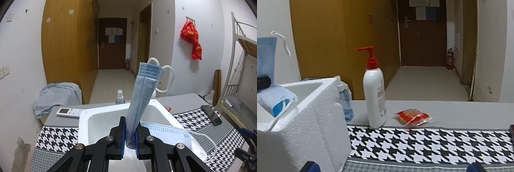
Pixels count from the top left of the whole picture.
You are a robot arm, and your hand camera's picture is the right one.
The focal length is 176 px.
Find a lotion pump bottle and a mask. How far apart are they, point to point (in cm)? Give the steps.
Lotion pump bottle: pixel (375, 95), depth ≈ 40.1 cm
Mask: pixel (263, 57), depth ≈ 20.0 cm
Difference across the image ≈ 15.6 cm
Depth difference = 40.1 − 20.0 = 20.1 cm
Distance = √(difference across the image² + depth difference²) = √(15.6² + 20.1²) = 25.4 cm
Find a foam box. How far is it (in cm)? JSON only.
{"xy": [292, 141], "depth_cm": 17.2}
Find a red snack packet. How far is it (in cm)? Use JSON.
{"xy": [412, 117], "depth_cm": 43.4}
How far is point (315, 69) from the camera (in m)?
1.538
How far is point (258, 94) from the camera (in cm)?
19.8
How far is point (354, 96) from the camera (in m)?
1.608
